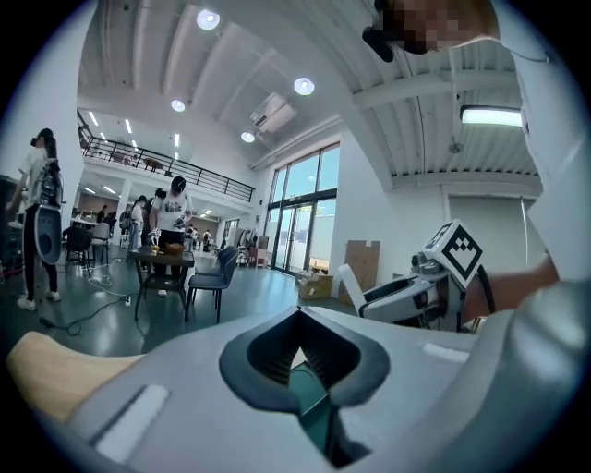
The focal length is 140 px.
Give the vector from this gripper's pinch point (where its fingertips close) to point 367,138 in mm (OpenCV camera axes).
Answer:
(840, -1254, 1246)

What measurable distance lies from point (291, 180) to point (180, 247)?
4584 millimetres

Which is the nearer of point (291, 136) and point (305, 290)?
point (305, 290)

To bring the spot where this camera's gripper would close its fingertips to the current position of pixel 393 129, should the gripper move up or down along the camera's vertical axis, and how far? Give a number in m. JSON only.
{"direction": "up", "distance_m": 1.439}

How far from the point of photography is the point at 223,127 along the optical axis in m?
4.76

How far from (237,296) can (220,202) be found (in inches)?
175.81

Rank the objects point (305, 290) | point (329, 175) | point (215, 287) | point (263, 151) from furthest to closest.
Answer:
point (263, 151) > point (329, 175) > point (305, 290) > point (215, 287)

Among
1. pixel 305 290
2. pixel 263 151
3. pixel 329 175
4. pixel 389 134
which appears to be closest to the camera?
pixel 389 134

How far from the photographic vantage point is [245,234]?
17.857ft

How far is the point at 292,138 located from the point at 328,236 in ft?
11.96

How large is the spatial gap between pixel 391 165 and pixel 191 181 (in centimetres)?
637.8

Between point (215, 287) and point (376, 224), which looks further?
point (376, 224)

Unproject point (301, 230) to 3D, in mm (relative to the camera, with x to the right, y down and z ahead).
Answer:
(139, -242, 4354)

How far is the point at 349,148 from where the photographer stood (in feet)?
10.36

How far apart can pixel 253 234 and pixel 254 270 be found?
1.50 meters

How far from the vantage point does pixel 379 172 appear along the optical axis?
6.447ft

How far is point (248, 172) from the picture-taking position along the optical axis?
5.97 metres

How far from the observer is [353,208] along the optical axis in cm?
296.7

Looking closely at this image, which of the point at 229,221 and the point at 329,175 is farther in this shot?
the point at 229,221

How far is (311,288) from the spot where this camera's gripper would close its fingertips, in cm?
258.1

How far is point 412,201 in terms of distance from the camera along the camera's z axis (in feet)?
7.05

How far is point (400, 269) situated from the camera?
2.18m

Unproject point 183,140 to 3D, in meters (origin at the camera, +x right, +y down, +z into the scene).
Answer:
(-4.460, -3.826, 3.902)

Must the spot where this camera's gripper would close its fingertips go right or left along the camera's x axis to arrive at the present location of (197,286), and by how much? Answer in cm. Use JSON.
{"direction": "left", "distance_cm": 94.3}

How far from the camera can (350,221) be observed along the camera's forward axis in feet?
9.77

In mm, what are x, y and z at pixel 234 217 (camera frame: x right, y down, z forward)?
(-3041, -1000, 6372)

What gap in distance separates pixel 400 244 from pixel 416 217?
1.899 feet
